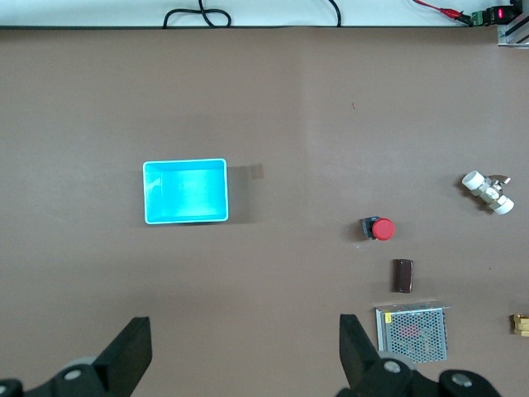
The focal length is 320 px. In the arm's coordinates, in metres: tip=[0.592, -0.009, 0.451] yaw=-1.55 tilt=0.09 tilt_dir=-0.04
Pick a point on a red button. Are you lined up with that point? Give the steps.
Red button: at (383, 227)
Going straight down, the gripper lands at: (261, 234)
Gap right in the picture ≈ 0.210 m
Gap up in the picture ≈ 0.016 m
Picture right, in the arm's axes = (cos(yaw), sin(yaw)) = (cos(-1.55), sin(-1.55)) = (0.021, -1.000)
Picture up, in the arm's axes = (-sin(yaw), cos(yaw)) = (1.000, 0.021)
Move = gap right × picture right + gap up × picture up = 0.210 × (0.021, -1.000) + 0.016 × (1.000, 0.021) = (0.020, -0.210) m
Target = tip + move = (0.592, -0.009) + (0.020, -0.210) = (0.612, -0.219) m
Length of the move = √(0.020² + (-0.210)²) = 0.211 m
Lined up (within 0.02 m)? 0.211 ≥ 0.02, so no
